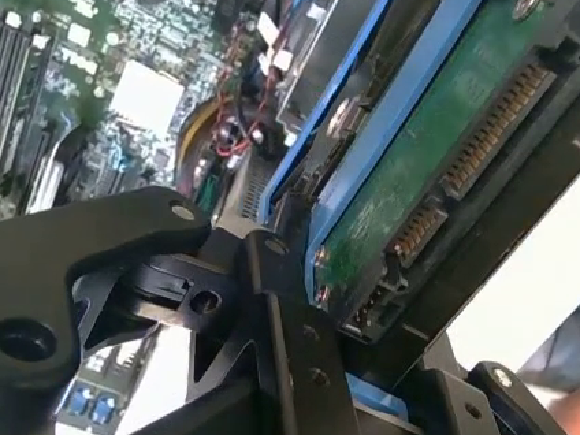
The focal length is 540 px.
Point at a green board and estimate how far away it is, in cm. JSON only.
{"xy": [495, 41], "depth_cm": 9.4}
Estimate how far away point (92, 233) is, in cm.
8.9
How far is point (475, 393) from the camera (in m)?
0.10
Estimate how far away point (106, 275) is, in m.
0.10
